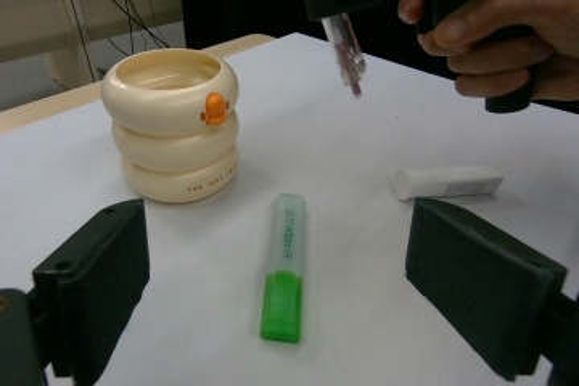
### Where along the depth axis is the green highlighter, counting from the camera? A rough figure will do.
Looks like 21 centimeters.

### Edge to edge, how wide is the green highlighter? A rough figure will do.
Close to 2 centimeters.

